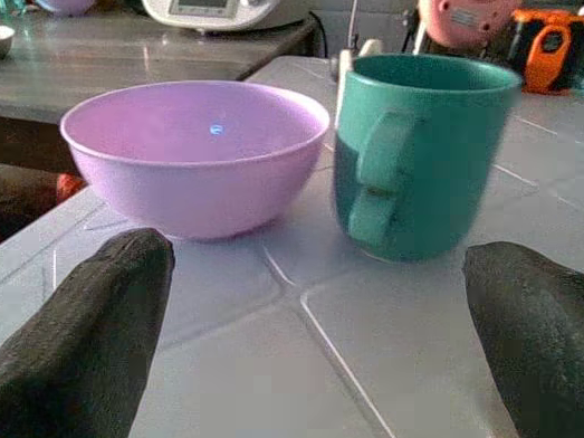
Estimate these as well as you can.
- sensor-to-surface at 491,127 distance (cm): 19.0
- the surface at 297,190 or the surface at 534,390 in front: surface at 534,390
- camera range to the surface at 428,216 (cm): 21.4
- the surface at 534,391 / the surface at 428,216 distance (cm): 14.2
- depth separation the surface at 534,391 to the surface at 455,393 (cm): 9.2
